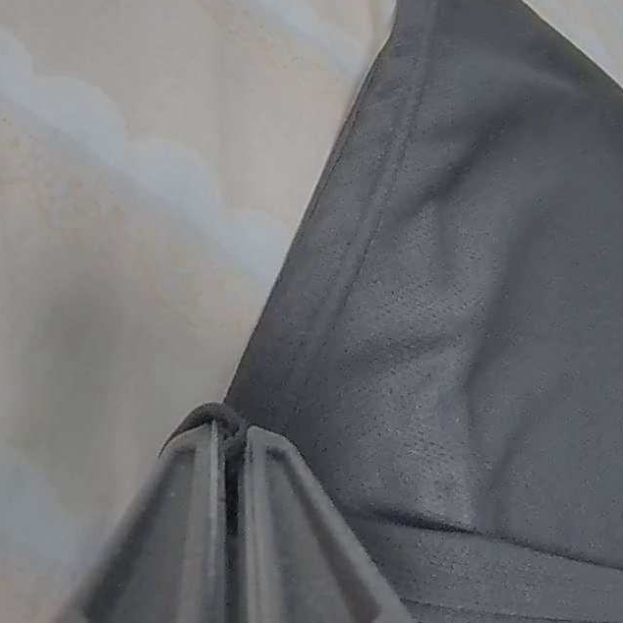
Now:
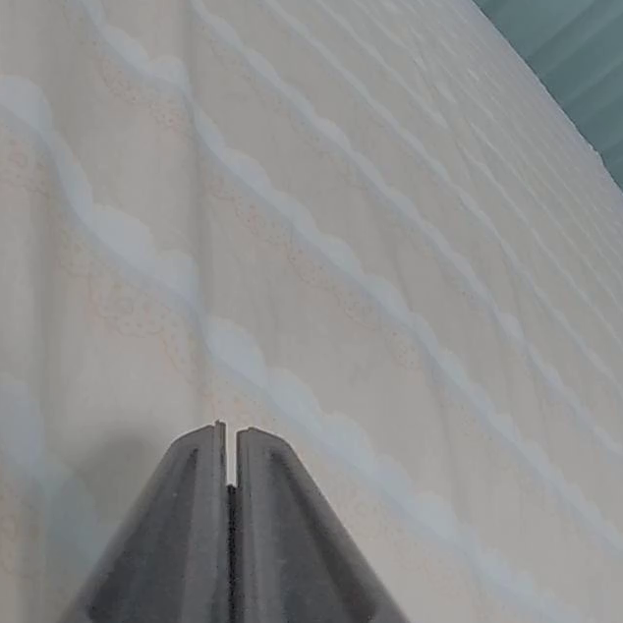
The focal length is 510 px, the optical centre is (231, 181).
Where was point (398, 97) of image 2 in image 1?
out of view
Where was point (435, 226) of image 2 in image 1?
out of view
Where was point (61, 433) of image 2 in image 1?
out of view
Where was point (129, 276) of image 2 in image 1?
out of view
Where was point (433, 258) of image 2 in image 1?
out of view
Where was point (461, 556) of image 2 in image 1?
[615, 82]
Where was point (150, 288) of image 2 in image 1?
out of view
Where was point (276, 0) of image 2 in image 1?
out of view
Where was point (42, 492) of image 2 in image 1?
out of view
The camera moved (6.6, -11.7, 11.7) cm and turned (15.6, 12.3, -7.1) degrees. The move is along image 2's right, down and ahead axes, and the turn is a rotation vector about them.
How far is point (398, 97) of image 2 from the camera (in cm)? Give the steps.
Match in image 1: out of view, so can't triangulate
Depth by eye ≈ 38.4 cm
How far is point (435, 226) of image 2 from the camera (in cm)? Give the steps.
Match in image 1: out of view, so can't triangulate
Depth by eye ≈ 30.6 cm
